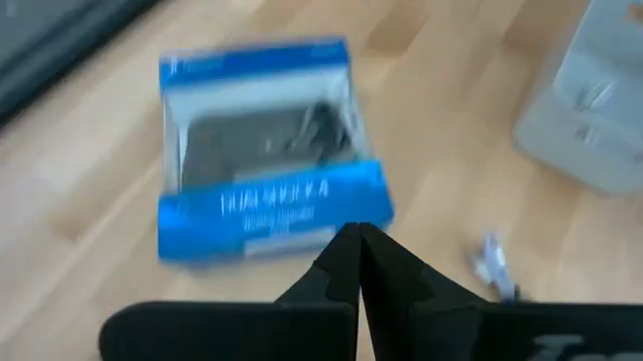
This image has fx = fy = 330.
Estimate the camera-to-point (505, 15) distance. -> 16.7 inches.
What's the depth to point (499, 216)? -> 12.4 inches.
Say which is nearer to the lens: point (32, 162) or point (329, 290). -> Point (329, 290).
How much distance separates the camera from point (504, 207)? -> 12.6 inches.
